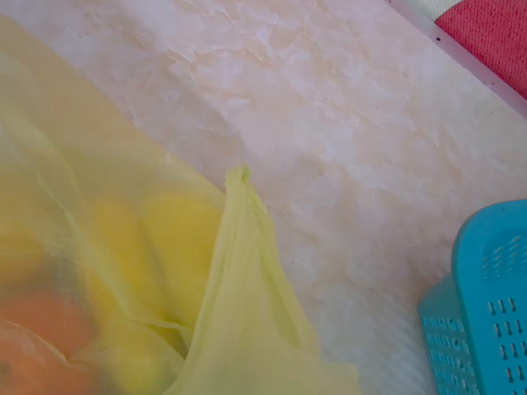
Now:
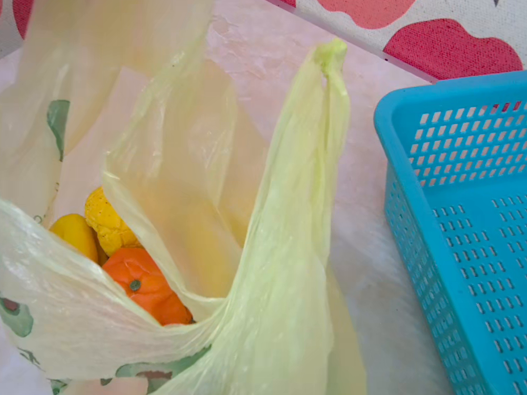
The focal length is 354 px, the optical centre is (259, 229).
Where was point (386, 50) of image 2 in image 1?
[440, 23]
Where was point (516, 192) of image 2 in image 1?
out of view
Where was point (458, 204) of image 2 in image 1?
[508, 297]
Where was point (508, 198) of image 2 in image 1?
out of view
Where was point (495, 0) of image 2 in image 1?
out of view
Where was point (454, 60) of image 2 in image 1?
out of view
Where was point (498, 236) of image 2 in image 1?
out of view
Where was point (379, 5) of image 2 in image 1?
out of view
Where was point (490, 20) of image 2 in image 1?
out of view
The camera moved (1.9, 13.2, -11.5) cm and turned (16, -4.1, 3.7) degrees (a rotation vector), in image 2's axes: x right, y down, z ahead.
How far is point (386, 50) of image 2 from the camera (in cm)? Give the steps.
Same point in image 1: (440, 23)
Lens distortion: small, but non-square pixels can throw off triangulation
Estimated depth ≈ 49.5 cm
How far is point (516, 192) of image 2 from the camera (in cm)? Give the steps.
Same point in image 1: out of view, so can't triangulate
Estimated depth ≈ 36.1 cm
